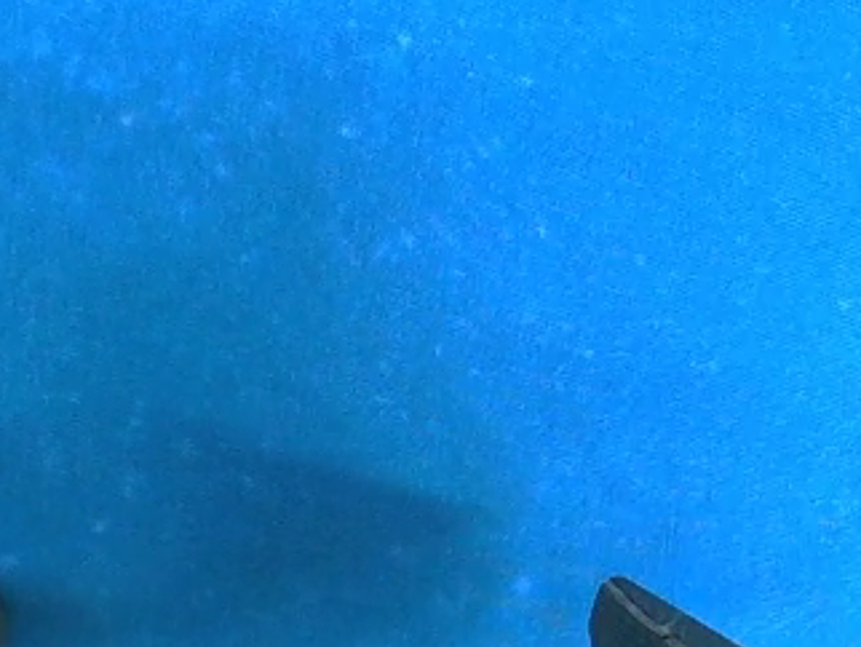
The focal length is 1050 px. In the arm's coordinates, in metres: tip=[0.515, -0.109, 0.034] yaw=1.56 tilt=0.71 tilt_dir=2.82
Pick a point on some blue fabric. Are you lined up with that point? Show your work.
Blue fabric: at (300, 244)
Spot straight below the gripper: (270, 574)
Offset right in the picture ~ 0.005 m
Offset up in the picture ~ 0.050 m
Picture right, in the arm's axes = (cos(yaw), sin(yaw)) = (cos(1.56), sin(1.56)) = (0.011, 1.000)
Picture up, in the arm's axes = (-sin(yaw), cos(yaw)) = (-1.000, 0.011)
Move = offset right * picture right + offset up * picture up = 0.005 * (0.011, 1.000) + 0.050 * (-1.000, 0.011) = (-0.050, 0.006) m
Target = tip + move = (0.515, -0.109) + (-0.050, 0.006) = (0.465, -0.103) m
Distance to move = sqrt((-0.050)**2 + 0.006**2) = 0.050 m
Lined up (within 0.02 m)? 0.050 >= 0.02, so no
